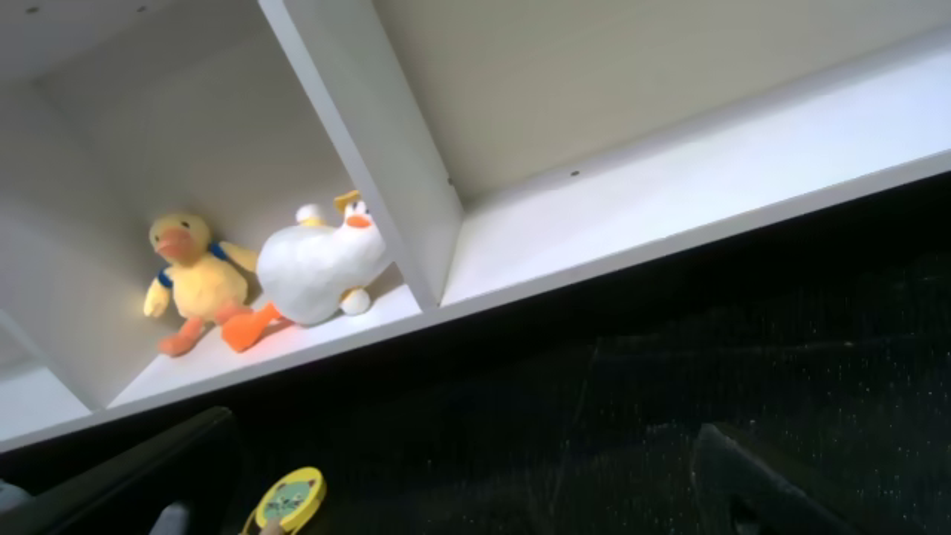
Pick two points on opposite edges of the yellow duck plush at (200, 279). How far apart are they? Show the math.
Real size ~ 11.7 cm
Edge pixels: (195, 344), (205, 223)
Size in pixels = sqrt((205 - 195)**2 + (344 - 223)**2) = 121 px
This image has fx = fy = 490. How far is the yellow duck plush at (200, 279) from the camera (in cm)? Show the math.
Depth = focal length * real size / size in pixels = 490 * 11.7 / 121 = 47.4 cm
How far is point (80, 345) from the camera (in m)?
0.41
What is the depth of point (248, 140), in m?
0.45
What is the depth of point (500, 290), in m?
0.32
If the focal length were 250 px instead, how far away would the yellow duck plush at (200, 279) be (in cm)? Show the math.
Depth = focal length * real size / size in pixels = 250 * 11.7 / 121 = 24.2 cm
